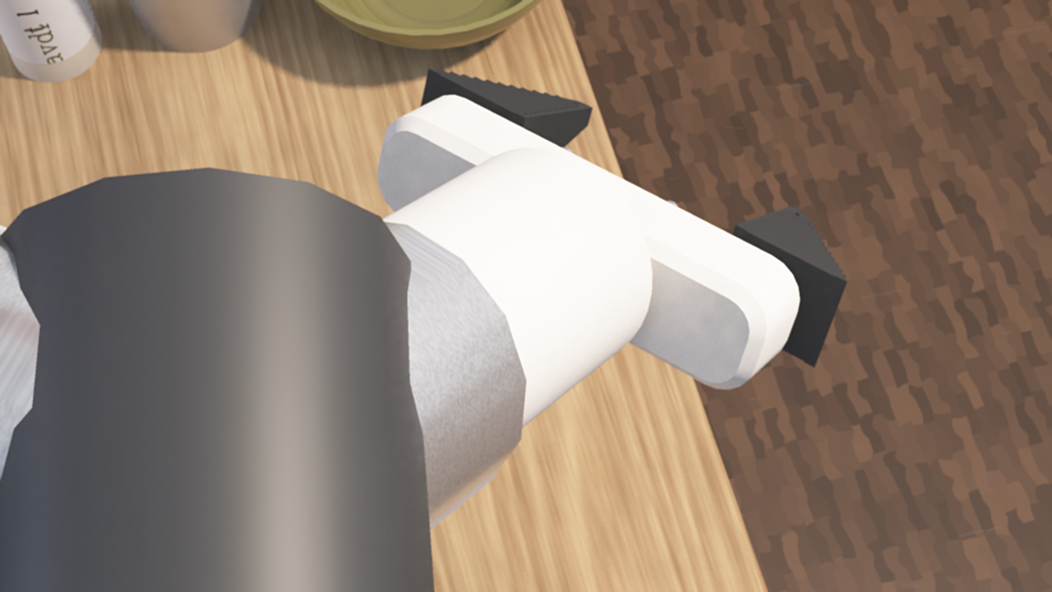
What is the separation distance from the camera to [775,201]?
4.995 ft

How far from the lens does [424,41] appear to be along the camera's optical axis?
81.7 centimetres

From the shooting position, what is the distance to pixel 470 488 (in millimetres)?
417

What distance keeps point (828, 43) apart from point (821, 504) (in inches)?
16.81

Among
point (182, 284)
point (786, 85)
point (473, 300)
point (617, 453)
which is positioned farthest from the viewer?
point (786, 85)

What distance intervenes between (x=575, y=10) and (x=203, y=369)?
1306 mm

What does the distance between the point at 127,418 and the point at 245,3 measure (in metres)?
0.539

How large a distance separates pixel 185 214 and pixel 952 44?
1321 millimetres

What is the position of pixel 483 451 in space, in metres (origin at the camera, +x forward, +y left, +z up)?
(0.409, 0.009, -0.034)

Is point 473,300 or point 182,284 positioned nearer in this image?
point 182,284

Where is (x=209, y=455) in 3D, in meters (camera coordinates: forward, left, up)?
(0.336, 0.058, -0.029)

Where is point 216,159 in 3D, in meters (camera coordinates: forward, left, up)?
(0.840, 0.140, 0.062)

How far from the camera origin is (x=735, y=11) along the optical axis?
1.614 meters

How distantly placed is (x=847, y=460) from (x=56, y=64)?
0.763m

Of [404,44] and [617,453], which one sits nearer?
[617,453]

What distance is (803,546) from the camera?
4.529ft

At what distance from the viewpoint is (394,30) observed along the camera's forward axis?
810 mm

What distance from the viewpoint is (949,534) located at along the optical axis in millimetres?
1382

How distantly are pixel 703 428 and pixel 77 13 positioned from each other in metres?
0.338

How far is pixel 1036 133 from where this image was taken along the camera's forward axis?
1.547 meters

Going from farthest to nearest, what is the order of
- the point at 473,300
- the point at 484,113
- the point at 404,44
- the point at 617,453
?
the point at 404,44 > the point at 617,453 > the point at 484,113 > the point at 473,300

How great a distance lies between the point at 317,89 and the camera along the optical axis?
33.73 inches

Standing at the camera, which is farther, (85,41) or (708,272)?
(85,41)
